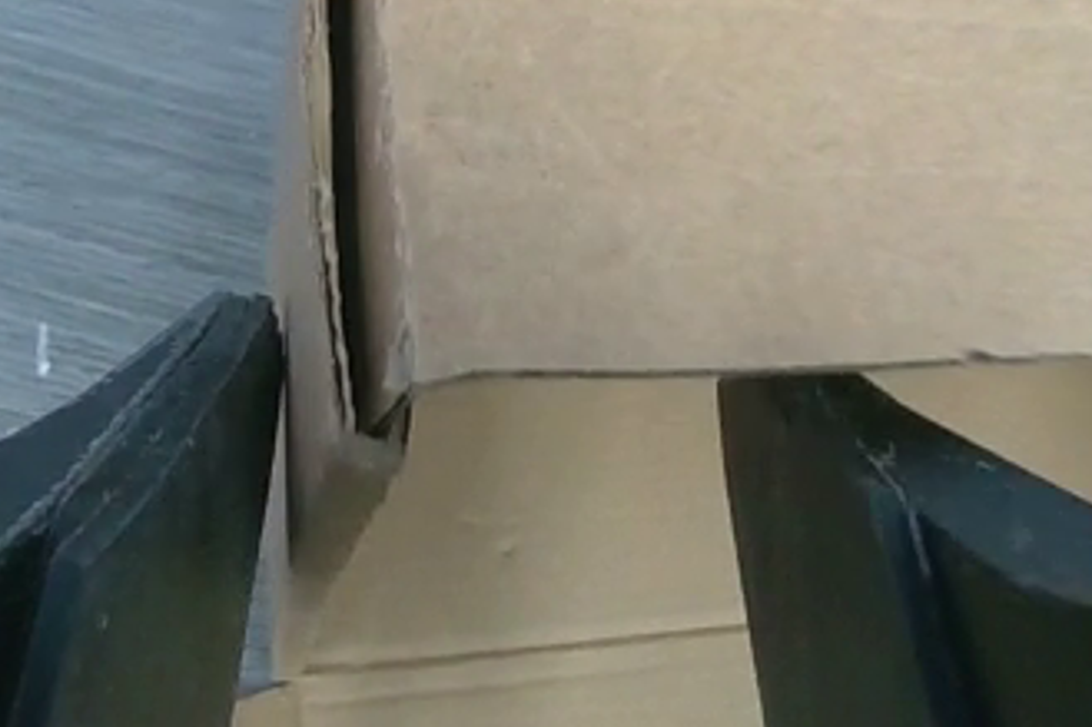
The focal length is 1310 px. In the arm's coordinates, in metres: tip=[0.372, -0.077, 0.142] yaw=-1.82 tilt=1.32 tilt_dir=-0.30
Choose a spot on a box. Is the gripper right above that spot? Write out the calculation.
Box: at (632, 137)
Going straight down, the gripper lands at: (498, 336)
Offset right in the image ≈ 0.003 m
Offset up in the image ≈ 0.003 m
Image right, in the arm's axes = (cos(yaw), sin(yaw)) = (cos(-1.82), sin(-1.82)) = (-0.247, -0.969)
Image up, in the arm's axes = (-sin(yaw), cos(yaw)) = (0.969, -0.247)
Move = offset right × image right + offset up × image up = 0.003 × (-0.247, -0.969) + 0.003 × (0.969, -0.247) = (0.002, -0.004) m
Goal = tip + move = (0.372, -0.077) + (0.002, -0.004) = (0.374, -0.081) m
Length of the move = √(0.002² + (-0.004)²) = 0.004 m
Lined up (within 0.02 m)? 0.004 < 0.02, so yes
